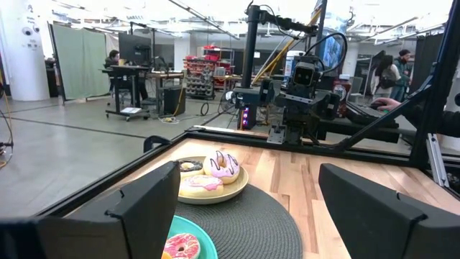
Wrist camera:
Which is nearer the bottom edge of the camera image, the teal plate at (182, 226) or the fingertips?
The teal plate at (182, 226) is nearer the bottom of the camera image than the fingertips.

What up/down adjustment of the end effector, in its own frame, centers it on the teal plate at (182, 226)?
The up/down move of the end effector in its own frame that lines it up with the teal plate at (182, 226) is 17.4 cm down.

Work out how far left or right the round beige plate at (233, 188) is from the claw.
The TCP must translate sideways to align with the round beige plate at (233, 188), by 0.8 cm to the left.

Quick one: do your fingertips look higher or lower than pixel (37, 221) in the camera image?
In the camera image, the fingertips appear higher than pixel (37, 221).

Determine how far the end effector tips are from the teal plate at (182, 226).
The distance separating the teal plate at (182, 226) from the fingertips is 24.7 cm.

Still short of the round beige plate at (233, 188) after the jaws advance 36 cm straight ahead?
nope

